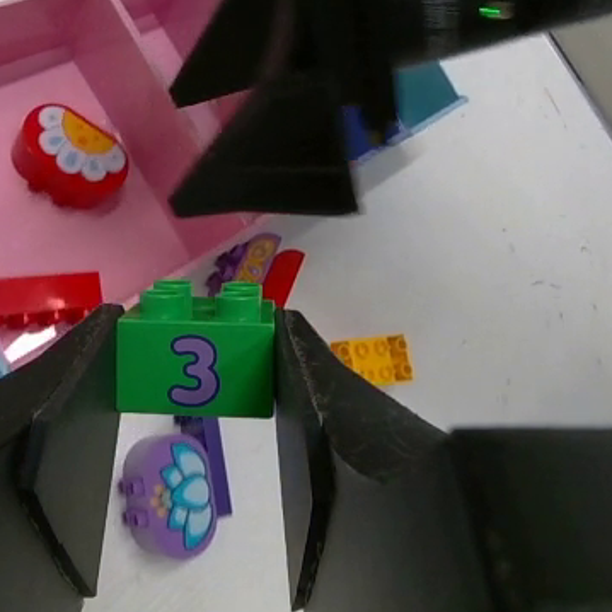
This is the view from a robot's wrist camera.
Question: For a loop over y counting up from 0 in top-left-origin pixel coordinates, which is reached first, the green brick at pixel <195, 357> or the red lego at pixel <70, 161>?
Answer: the red lego

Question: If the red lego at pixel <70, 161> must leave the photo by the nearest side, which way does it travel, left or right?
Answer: left

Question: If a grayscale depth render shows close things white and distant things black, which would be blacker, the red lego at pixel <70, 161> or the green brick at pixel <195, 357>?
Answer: the red lego

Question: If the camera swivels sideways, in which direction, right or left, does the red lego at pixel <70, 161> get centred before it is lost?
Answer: left

